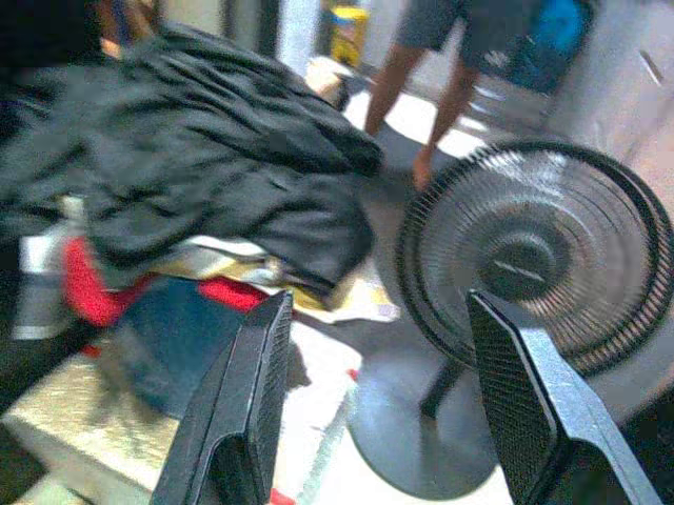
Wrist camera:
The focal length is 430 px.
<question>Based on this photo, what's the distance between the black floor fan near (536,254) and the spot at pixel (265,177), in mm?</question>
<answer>362</answer>
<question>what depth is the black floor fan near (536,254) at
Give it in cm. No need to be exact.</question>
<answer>53</answer>
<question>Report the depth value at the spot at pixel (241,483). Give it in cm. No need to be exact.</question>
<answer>7</answer>
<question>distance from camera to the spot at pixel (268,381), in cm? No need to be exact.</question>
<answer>8</answer>
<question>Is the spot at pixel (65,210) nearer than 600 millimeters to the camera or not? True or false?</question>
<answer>true</answer>
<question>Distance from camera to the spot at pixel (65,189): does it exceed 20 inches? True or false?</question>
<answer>false</answer>
